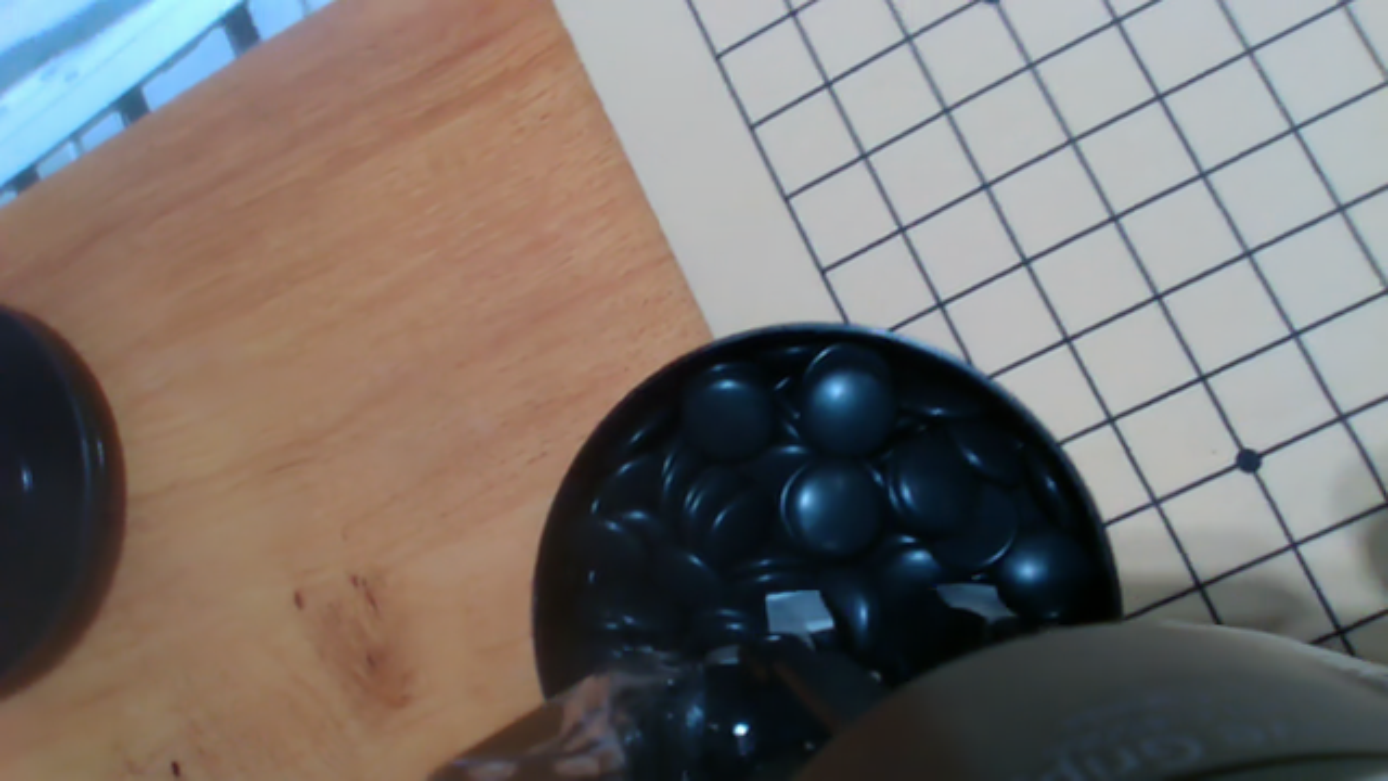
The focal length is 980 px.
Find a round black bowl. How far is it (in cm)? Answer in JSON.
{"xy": [614, 543], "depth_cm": 23.8}
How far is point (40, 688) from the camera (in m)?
0.312
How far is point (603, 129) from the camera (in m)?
0.282
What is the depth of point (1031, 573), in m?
0.214
